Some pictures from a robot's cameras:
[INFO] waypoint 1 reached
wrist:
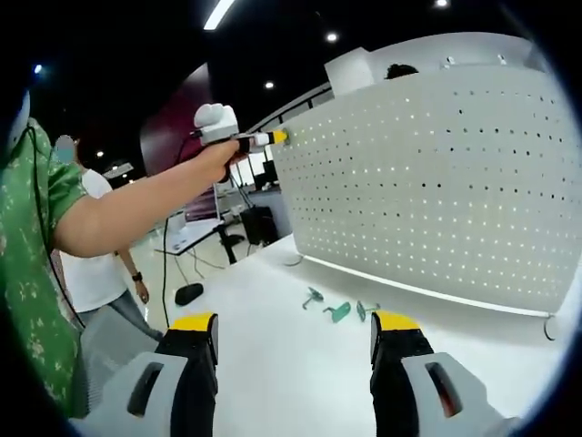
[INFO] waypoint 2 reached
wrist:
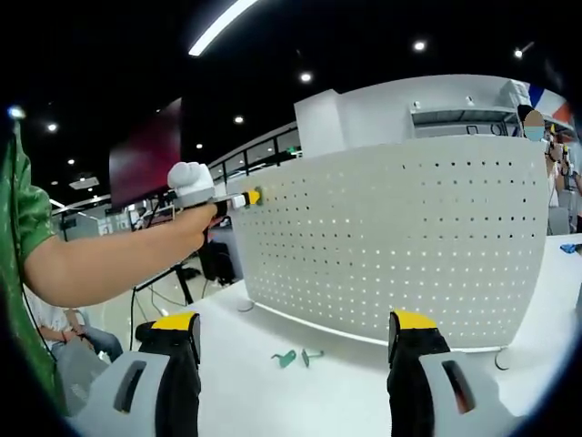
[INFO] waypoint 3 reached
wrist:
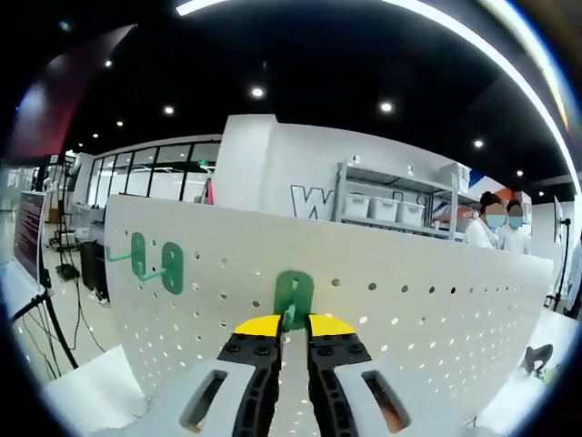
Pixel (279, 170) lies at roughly 2591 millimeters from the camera.
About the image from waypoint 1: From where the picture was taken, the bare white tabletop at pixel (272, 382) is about 208 millimeters away.
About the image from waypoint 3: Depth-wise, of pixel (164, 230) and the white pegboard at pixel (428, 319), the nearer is the white pegboard at pixel (428, 319).
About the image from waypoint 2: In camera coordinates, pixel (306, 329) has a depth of 411 millimeters.
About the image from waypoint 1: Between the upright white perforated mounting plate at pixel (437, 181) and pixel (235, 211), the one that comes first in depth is the upright white perforated mounting plate at pixel (437, 181).
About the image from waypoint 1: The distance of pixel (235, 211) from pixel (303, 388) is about 4783 millimeters.
